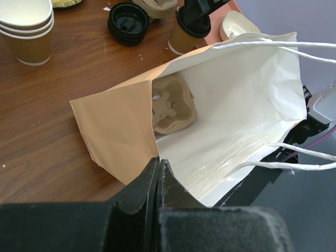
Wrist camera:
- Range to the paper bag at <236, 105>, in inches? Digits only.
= 12.5
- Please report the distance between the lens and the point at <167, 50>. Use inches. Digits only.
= 21.1
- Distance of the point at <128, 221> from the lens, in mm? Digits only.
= 44
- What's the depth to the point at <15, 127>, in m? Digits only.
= 0.342
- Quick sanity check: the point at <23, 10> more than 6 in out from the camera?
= Yes.
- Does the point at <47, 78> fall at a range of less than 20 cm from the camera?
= No.
